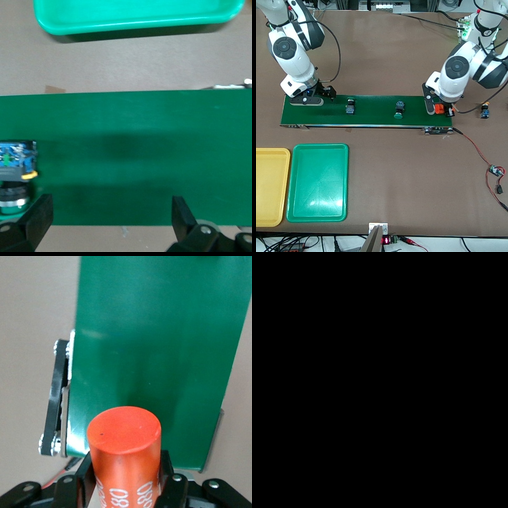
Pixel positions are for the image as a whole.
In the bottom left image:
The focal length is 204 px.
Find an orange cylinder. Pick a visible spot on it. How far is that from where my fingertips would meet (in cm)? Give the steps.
Where the fingertips would meet: pixel (128, 461), depth ≈ 16.4 cm
Orange cylinder: pixel (124, 445), depth ≈ 11.7 cm
Forward = object depth - fingertip depth = 11.7 - 16.4 = -4.7 cm
Right of the fingertips ≈ 0.1 cm
Down from the fingertips ≈ -2.7 cm
Straight-line distance = sqrt(forward^2 + right^2 + down^2) = sqrt((-4.7)^2 + 0.1^2 + (-2.7)^2) = 5.4 cm
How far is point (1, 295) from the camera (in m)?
0.234
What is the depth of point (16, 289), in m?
0.232
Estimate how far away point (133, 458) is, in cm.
11.4
